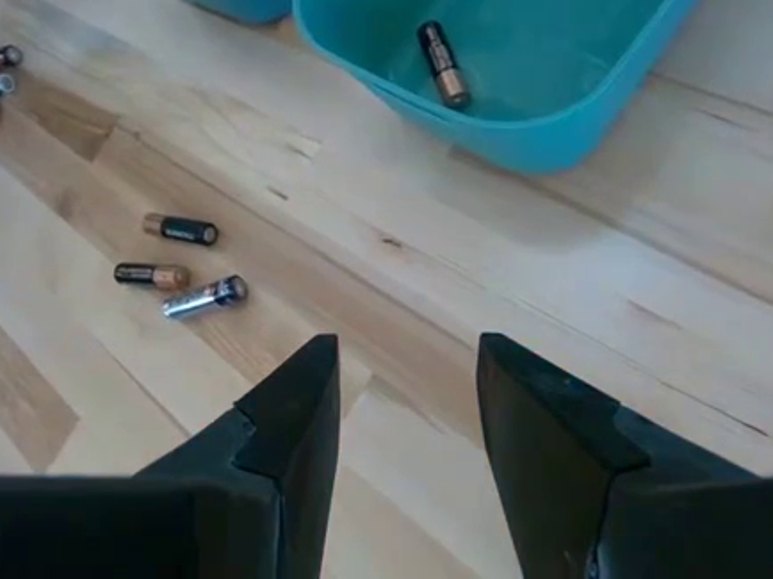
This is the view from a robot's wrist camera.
| end effector tip to the battery near (440, 61) distance | 22.4 centimeters |
